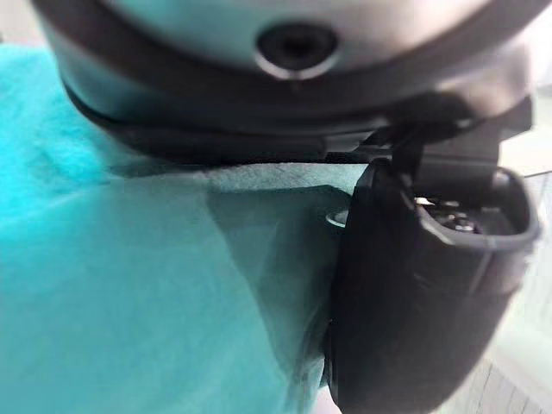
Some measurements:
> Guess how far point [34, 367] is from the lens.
0.056 m
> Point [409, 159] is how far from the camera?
0.054 m
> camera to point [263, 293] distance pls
0.075 m
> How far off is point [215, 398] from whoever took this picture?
0.074 m
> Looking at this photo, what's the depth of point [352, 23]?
0.038 m
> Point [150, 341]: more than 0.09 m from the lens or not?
no
